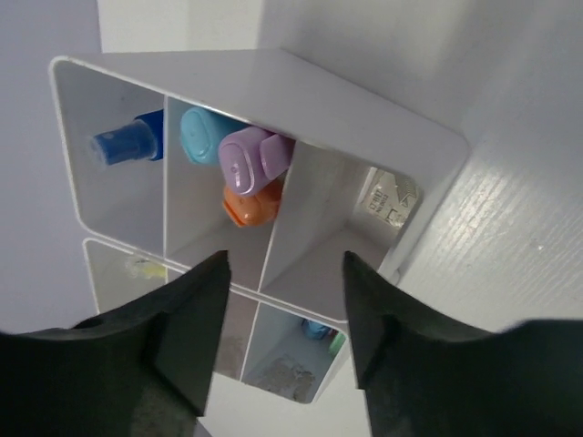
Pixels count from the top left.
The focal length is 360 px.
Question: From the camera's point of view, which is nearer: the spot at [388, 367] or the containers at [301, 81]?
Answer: The spot at [388, 367] is in front.

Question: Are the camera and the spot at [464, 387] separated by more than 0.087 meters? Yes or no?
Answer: no

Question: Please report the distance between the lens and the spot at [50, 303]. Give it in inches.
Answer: Around 19.9 inches.

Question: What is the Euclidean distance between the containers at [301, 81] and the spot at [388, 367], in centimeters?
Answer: Around 15.4 centimeters.

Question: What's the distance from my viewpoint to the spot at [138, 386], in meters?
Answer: Looks like 0.069 meters.

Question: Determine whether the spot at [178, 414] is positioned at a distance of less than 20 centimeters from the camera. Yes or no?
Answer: yes

